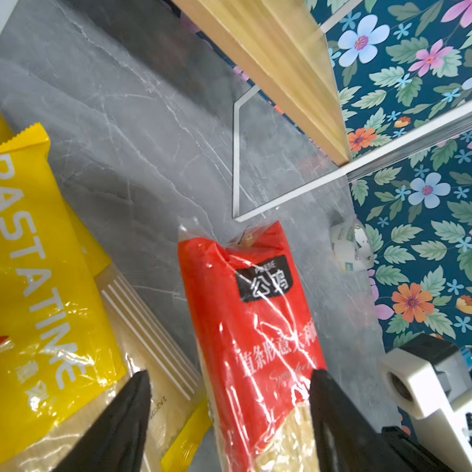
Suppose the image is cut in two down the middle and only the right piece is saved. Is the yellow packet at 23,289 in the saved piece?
No

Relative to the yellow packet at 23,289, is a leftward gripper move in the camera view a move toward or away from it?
Toward

